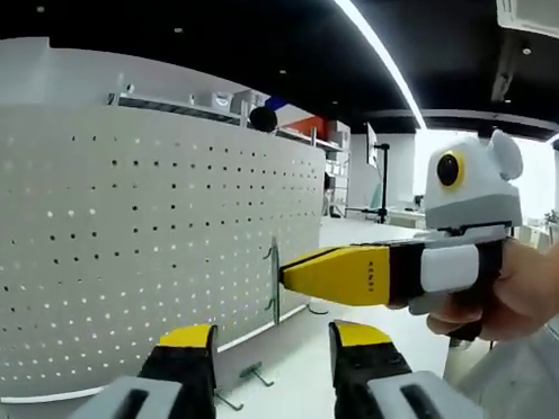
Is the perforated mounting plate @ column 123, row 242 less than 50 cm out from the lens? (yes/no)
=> Yes.
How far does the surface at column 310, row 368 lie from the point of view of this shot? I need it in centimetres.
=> It's 32.6 cm away.
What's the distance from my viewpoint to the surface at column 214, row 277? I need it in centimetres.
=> The surface at column 214, row 277 sits about 33.5 cm away.
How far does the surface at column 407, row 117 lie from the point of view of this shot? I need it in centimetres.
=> The surface at column 407, row 117 sits about 461.4 cm away.
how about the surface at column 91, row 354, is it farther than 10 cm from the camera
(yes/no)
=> Yes.
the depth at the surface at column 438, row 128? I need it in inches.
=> The surface at column 438, row 128 sits about 176.3 in away.
